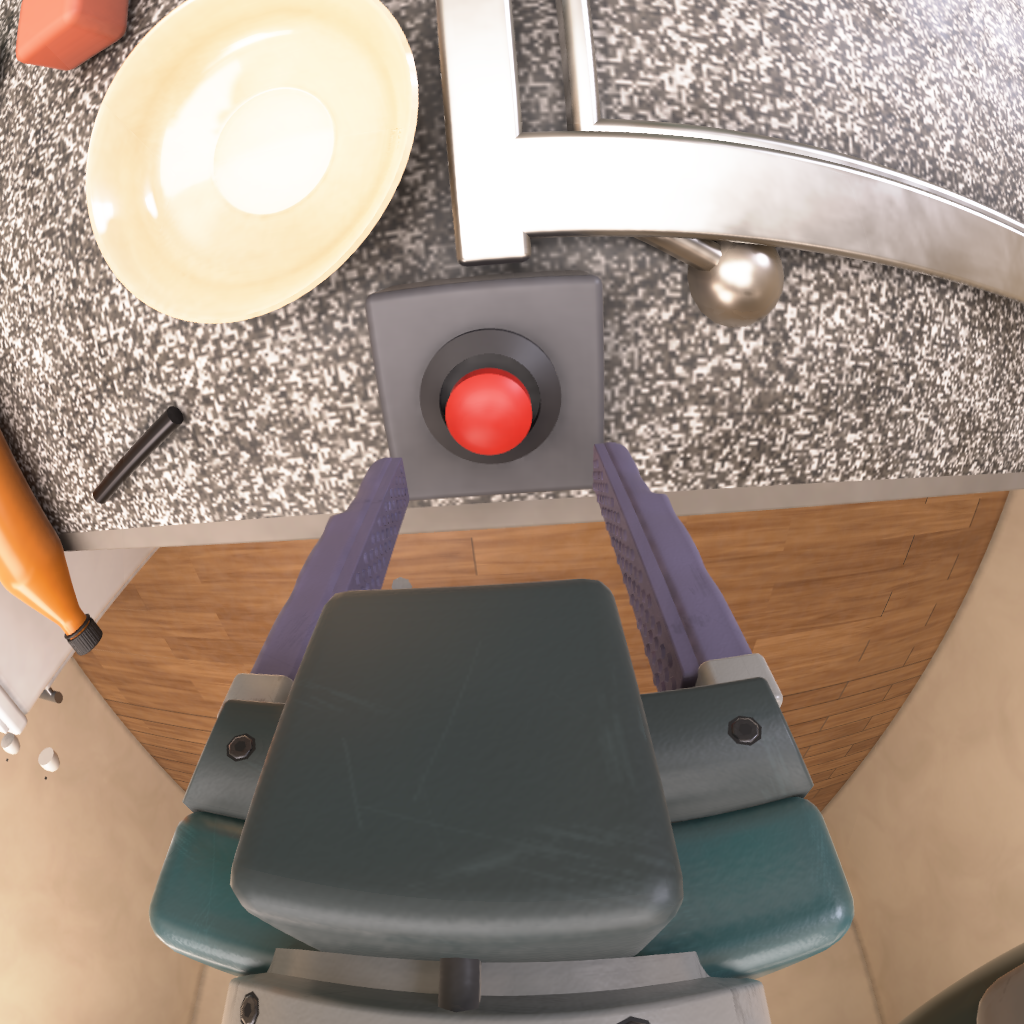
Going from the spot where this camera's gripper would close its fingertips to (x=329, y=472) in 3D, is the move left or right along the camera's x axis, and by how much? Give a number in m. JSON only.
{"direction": "left", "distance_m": 0.092}

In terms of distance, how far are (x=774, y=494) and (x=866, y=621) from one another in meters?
1.87

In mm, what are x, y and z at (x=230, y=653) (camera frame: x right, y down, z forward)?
(-1060, 533, 1611)

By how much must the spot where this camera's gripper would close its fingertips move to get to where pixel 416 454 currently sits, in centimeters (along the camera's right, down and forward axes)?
(-3.5, -1.0, 3.2)

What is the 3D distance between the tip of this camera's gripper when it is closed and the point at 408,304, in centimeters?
7.1

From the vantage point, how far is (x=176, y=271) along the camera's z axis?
0.17 metres

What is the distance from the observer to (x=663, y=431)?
0.24 metres

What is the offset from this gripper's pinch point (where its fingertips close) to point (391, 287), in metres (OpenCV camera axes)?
(-0.045, -0.079, 0.018)

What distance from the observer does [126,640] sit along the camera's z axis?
161.3 cm

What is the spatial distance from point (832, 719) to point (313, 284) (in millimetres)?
2639

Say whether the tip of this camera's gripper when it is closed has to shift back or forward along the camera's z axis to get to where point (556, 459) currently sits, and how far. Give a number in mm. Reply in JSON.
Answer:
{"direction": "forward", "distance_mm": 34}

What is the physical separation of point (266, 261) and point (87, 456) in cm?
19.4

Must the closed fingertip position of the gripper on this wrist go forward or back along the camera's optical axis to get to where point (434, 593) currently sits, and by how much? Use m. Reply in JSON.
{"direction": "back", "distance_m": 0.118}

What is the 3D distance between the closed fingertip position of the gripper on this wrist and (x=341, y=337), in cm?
11.2

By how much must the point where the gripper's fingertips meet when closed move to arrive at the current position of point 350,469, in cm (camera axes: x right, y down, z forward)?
(-8.0, -0.8, 8.1)

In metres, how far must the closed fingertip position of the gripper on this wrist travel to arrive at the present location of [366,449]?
0.10

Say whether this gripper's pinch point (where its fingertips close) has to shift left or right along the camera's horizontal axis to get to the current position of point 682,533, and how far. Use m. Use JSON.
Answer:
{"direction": "right", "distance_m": 0.045}

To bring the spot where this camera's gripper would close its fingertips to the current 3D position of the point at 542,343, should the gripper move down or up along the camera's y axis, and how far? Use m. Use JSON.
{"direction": "up", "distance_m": 0.049}

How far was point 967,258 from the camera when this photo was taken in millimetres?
159

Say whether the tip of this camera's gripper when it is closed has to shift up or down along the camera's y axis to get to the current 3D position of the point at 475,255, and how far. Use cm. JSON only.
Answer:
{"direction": "up", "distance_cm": 8.7}
